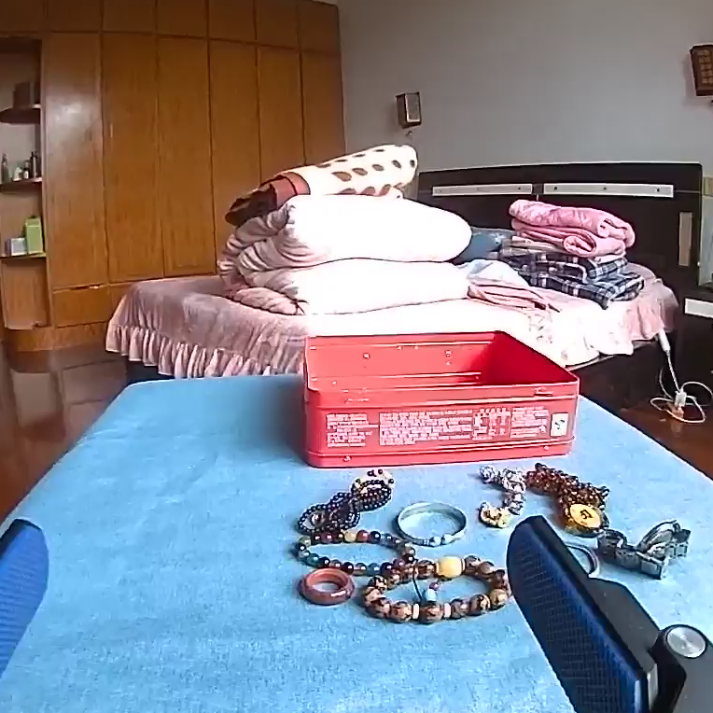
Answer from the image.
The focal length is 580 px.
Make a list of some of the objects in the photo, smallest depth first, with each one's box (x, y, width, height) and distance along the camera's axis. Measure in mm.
brown bead bracelet: [361, 556, 150, 67]; 289 mm
red ring bangle: [300, 568, 56, 38]; 305 mm
dark bead bracelet: [297, 468, 98, 66]; 384 mm
pink folded quilt: [217, 195, 254, 90]; 1428 mm
pink folded quilt: [226, 259, 242, 56]; 1515 mm
pink folded quilt: [510, 200, 126, 58]; 1819 mm
wooden cabinet: [42, 34, 66, 253]; 3331 mm
wooden cabinet: [102, 34, 61, 248]; 3556 mm
wooden cabinet: [158, 37, 57, 238]; 3657 mm
wooden cabinet: [209, 39, 55, 214]; 3881 mm
wooden cabinet: [257, 47, 49, 128]; 3998 mm
wooden cabinet: [301, 51, 44, 112]; 4067 mm

